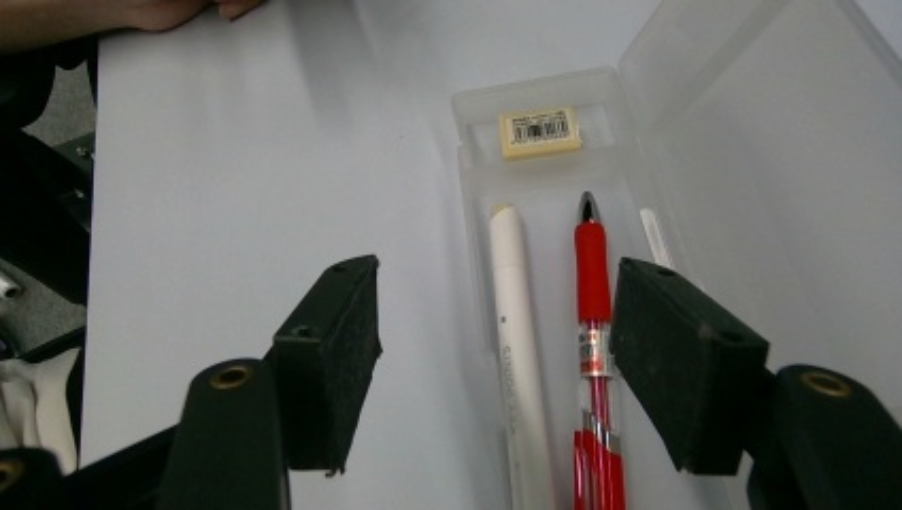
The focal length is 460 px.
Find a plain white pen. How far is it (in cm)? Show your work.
Location: (522, 377)
Opposite edges: (499, 360), (535, 355)
Span in pixels = sqrt((535 - 499)^2 + (360 - 355)^2) = 36 px
True span ≈ 1.2 cm
Distance = focal length * true span / span in pixels = 460 * 1.2 / 36 = 15.3 cm
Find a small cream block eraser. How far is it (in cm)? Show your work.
Location: (539, 132)
Opposite edges: (500, 137), (578, 129)
Span in pixels = sqrt((578 - 500)^2 + (137 - 129)^2) = 78 px
True span ≈ 3.3 cm
Distance = focal length * true span / span in pixels = 460 * 3.3 / 78 = 19.5 cm
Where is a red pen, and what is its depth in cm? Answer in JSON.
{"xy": [596, 362], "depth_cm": 15.4}
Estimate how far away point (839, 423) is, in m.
0.06
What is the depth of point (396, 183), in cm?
21.2
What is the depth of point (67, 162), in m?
1.18
